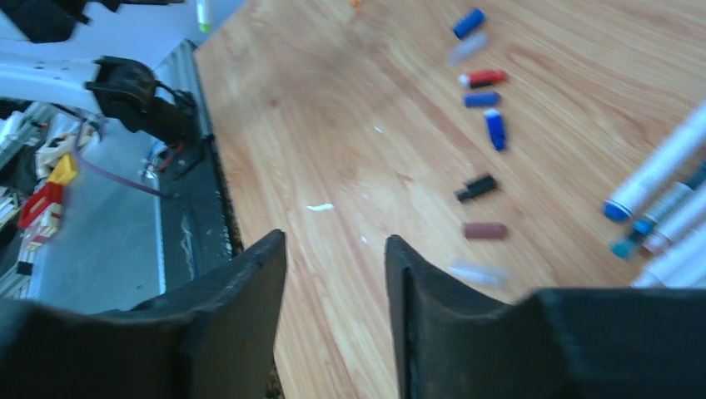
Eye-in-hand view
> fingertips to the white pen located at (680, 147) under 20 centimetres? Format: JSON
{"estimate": false}
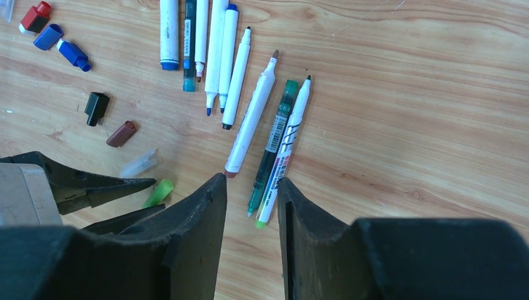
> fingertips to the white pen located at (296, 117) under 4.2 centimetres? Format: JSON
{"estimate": false}
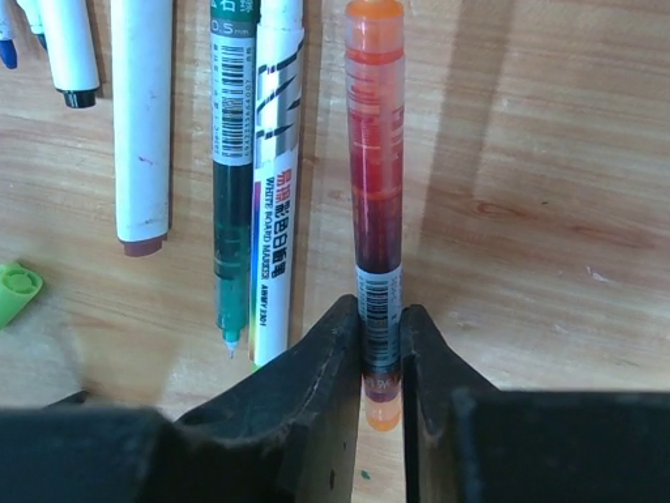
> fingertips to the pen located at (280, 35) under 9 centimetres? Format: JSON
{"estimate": true}
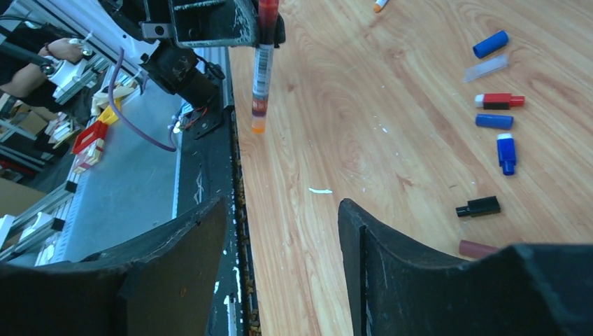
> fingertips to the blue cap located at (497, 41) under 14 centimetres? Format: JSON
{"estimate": false}
